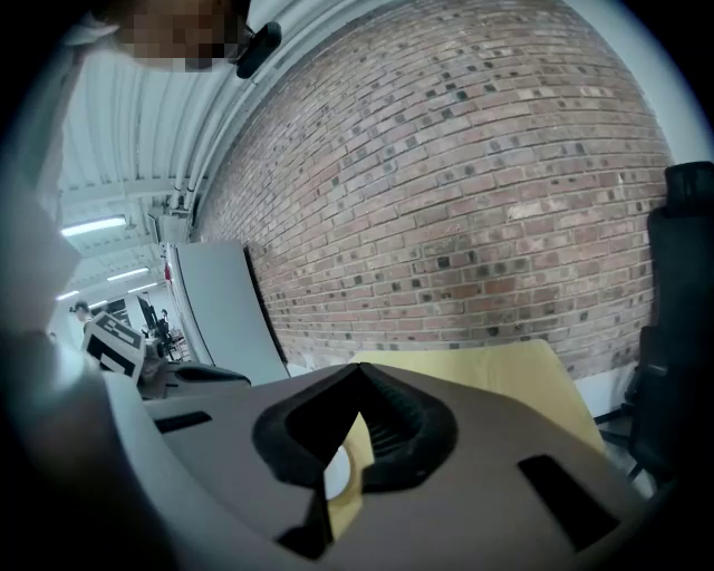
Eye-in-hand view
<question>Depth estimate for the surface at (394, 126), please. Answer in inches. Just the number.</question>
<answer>20.6</answer>
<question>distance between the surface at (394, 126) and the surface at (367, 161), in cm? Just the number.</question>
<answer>18.1</answer>
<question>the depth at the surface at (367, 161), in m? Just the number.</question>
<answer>0.618</answer>
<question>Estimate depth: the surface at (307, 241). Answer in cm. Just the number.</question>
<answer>89.2</answer>
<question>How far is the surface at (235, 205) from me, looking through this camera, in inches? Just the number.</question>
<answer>49.5</answer>
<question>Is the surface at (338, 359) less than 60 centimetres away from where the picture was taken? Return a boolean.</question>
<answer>False</answer>
